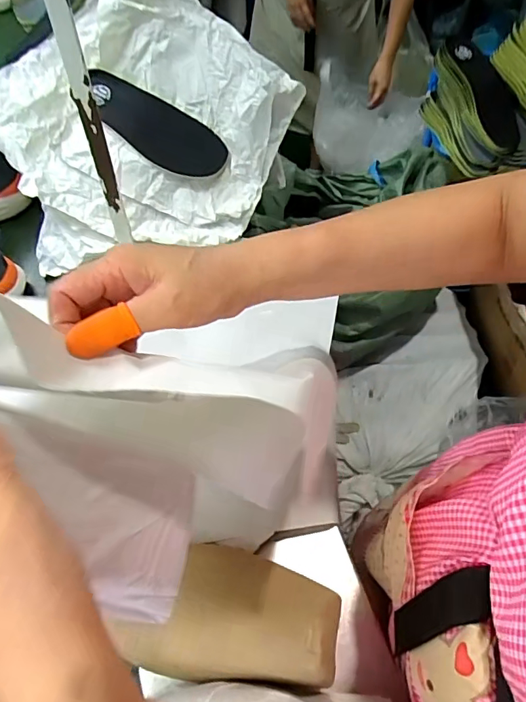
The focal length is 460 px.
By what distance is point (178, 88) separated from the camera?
734mm

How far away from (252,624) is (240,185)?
596 millimetres

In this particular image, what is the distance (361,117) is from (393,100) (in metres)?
0.101

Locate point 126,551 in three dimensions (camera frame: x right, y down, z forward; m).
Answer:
(-0.078, 0.114, 0.263)

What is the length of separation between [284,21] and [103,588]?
1616mm

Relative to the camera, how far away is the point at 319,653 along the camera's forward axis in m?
0.348

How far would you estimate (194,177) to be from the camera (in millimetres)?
728

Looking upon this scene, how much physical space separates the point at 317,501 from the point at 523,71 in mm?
1129

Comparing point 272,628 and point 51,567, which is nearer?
point 51,567

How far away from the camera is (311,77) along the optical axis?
4.734 ft

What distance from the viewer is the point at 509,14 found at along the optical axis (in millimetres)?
1708

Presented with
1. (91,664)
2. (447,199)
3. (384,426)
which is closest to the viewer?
(91,664)

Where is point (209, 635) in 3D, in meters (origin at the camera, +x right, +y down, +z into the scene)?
(-0.043, 0.227, 0.370)

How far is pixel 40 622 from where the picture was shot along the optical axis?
163 millimetres

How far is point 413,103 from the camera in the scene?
1.383m

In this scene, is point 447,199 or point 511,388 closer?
point 447,199

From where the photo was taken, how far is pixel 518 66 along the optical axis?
1.067 meters

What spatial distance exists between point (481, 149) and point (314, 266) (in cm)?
100.4

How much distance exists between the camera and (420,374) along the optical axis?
1.184 metres

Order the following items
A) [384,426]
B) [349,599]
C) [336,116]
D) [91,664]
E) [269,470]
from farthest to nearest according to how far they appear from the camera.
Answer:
[336,116], [384,426], [349,599], [269,470], [91,664]

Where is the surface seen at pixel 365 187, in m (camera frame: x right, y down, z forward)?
(0.270, -0.429, 1.221)

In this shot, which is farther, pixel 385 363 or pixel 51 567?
pixel 385 363

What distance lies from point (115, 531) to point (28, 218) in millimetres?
712
